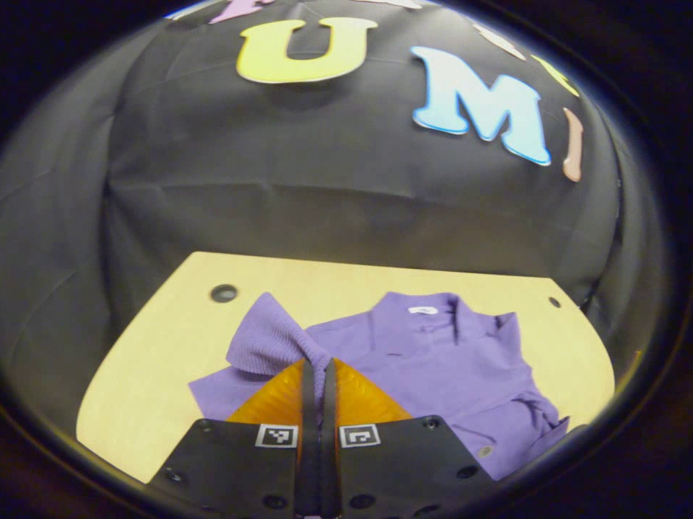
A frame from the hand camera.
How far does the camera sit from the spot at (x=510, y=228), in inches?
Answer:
21.5 in.
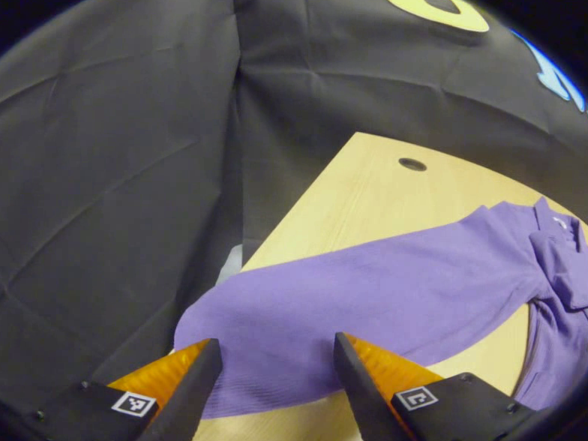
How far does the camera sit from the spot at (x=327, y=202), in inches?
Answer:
12.0 in.
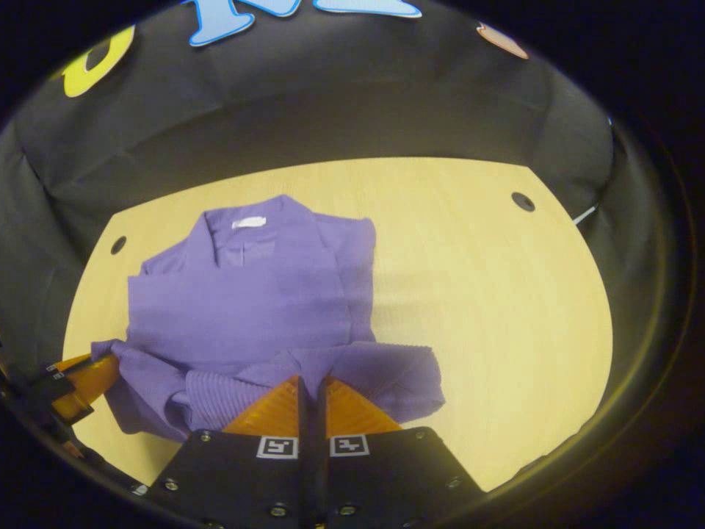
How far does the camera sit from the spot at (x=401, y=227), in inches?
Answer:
13.3 in.
